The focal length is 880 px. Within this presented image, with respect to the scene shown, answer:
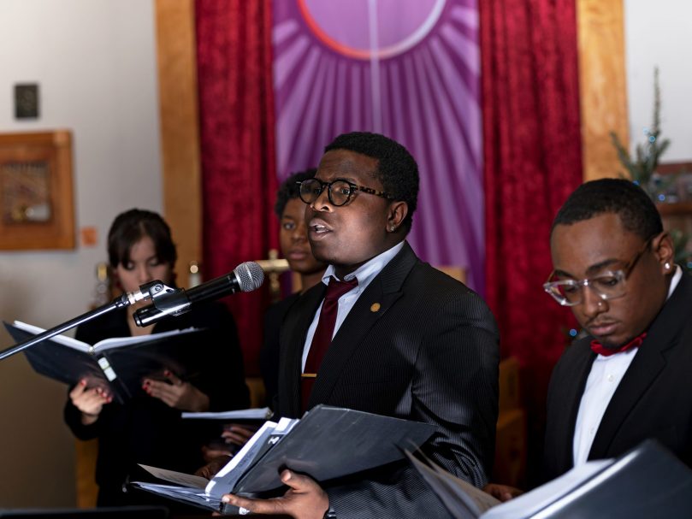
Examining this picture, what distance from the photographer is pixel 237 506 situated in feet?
6.19

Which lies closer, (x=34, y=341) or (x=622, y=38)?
(x=34, y=341)

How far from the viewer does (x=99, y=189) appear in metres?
5.35

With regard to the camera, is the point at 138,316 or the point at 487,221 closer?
the point at 138,316

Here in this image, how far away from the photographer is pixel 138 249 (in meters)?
3.18

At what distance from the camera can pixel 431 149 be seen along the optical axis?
5219 mm

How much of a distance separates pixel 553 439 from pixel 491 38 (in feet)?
11.5

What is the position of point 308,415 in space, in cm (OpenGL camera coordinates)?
(-7, -28, -159)

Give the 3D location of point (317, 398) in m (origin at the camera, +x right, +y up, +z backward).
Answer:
(-0.07, -0.33, -2.11)

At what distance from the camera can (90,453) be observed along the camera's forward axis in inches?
162

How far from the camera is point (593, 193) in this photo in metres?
1.88

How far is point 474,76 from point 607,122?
809mm

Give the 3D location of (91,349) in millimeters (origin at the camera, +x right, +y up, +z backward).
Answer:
(-748, -263, -2582)

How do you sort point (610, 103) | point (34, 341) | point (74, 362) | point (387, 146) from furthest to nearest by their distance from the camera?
point (610, 103) > point (74, 362) > point (387, 146) > point (34, 341)

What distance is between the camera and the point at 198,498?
1904 mm

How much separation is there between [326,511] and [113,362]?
1.07 m

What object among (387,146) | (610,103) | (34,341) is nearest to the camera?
(34,341)

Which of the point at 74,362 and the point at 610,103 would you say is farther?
the point at 610,103

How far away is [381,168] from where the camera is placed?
2.26 m

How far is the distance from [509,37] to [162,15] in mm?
2055

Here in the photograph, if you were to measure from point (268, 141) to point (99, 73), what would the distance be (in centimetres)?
113

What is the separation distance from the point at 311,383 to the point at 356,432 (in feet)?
1.76

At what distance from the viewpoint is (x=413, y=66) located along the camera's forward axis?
5.21m
